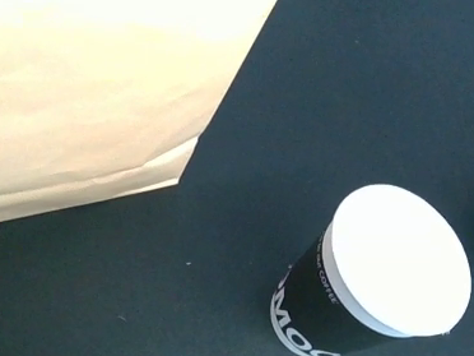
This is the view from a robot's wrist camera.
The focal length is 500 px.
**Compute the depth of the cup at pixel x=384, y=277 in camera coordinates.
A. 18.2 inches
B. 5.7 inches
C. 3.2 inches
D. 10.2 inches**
D. 10.2 inches

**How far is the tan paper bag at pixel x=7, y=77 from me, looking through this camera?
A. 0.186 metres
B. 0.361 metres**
A. 0.186 metres

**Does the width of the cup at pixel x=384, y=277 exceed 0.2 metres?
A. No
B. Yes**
A. No

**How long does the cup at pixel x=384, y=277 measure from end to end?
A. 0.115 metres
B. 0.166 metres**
A. 0.115 metres

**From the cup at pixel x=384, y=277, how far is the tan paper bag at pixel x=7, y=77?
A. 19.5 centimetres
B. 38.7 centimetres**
A. 19.5 centimetres

